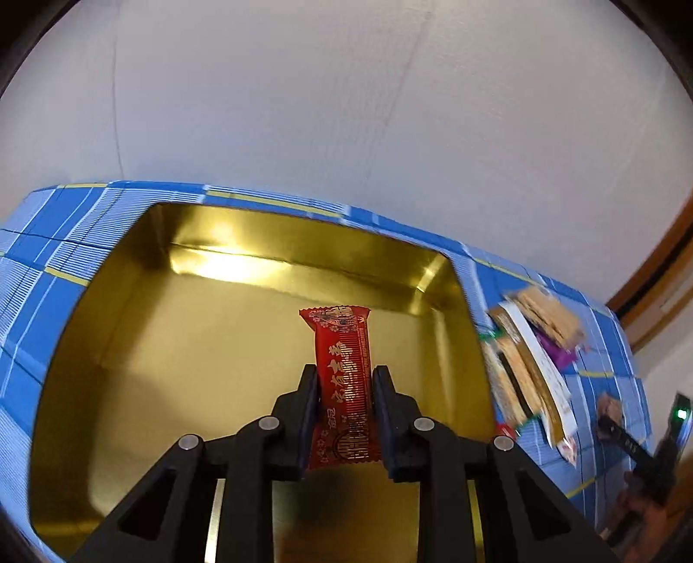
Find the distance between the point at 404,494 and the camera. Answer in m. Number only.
0.144
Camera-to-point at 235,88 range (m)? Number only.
0.213
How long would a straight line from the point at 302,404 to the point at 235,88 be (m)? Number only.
0.328
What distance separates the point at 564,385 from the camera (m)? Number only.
0.213
